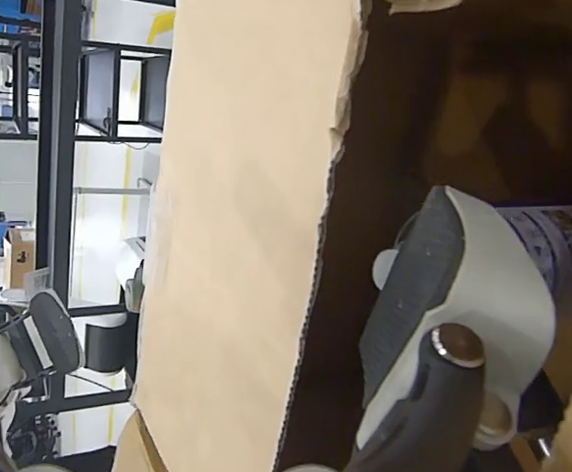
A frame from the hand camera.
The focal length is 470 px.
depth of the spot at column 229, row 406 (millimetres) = 192
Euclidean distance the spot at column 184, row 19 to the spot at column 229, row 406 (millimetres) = 158
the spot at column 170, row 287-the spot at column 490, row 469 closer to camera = spot at column 490, row 469
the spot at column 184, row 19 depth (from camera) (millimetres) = 189
